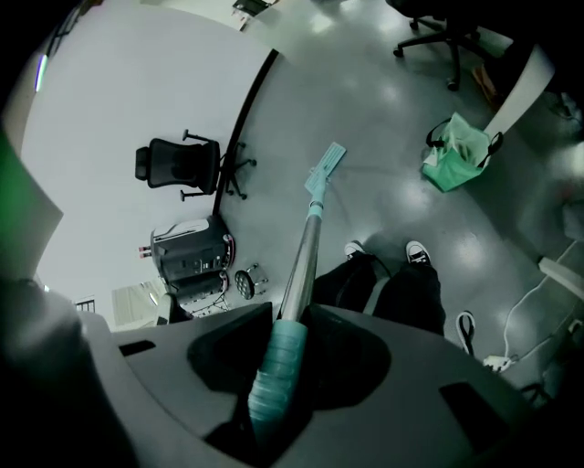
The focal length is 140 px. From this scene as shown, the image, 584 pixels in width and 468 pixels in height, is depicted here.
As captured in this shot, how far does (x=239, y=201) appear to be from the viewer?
4.996 ft

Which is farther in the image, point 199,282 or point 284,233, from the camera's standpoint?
point 199,282

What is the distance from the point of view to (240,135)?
138.3 centimetres

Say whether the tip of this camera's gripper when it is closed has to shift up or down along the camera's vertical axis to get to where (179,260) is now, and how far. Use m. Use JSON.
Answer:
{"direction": "down", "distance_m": 0.248}

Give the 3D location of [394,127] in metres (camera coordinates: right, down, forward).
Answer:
(0.509, -0.531, 0.481)

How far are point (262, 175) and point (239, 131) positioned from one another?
78.1cm

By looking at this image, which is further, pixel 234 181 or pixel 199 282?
pixel 199 282

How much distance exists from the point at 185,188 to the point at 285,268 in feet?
5.108

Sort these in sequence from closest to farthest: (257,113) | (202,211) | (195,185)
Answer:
(257,113), (195,185), (202,211)

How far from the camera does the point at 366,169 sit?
627 millimetres

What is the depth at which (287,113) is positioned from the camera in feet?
2.962

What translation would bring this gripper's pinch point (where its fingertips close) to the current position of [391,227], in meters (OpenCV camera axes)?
(0.501, -0.090, 0.484)

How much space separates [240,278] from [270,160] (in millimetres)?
1202

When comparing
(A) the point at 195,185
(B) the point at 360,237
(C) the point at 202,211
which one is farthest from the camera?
(C) the point at 202,211

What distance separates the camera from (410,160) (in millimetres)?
478

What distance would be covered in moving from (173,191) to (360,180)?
6.355 ft

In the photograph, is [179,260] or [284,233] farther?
[179,260]

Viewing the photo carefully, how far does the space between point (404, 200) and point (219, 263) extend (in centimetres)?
201.5

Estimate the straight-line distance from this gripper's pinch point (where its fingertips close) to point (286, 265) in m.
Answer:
1.076

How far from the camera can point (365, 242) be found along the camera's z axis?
692 millimetres

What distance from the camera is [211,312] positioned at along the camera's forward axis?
2.123m

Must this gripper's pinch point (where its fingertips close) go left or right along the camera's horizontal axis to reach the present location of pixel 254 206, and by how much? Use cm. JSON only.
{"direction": "left", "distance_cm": 37.5}

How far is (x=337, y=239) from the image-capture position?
803 mm

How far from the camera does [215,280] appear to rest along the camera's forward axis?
6.781 feet

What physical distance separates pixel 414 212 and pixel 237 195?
5.347 ft

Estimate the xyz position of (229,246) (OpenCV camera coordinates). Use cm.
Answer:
(-81.2, 15.3, 168.9)

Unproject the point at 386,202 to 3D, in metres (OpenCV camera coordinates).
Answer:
(0.466, -0.159, 0.591)
